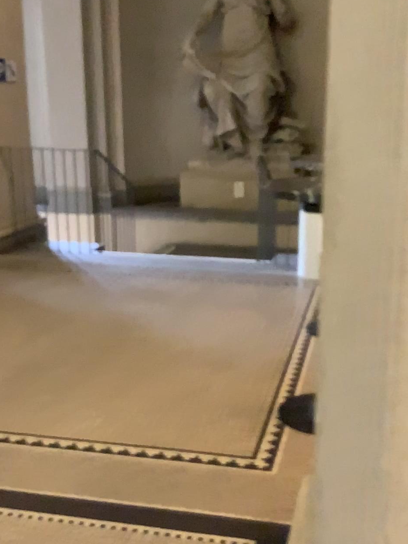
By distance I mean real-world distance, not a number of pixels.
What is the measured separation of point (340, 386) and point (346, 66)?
751mm

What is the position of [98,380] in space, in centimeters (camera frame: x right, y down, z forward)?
(-57, 58, 384)

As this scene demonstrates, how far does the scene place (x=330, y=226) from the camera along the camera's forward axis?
1.63 meters

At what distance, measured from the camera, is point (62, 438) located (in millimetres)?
3199

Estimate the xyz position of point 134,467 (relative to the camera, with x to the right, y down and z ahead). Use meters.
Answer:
(-0.28, 0.80, 2.93)

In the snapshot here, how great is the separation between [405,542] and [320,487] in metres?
0.27

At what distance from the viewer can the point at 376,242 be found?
161cm

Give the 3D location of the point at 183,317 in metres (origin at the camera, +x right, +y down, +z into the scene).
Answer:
(-0.14, 0.31, 4.84)

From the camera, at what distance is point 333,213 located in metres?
1.62

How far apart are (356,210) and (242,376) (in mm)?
2339

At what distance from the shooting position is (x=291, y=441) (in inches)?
120

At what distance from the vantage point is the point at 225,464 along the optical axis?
293cm

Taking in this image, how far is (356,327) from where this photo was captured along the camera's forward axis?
1664 mm

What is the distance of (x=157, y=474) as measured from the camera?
113 inches

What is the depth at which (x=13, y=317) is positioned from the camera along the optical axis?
4.88 meters
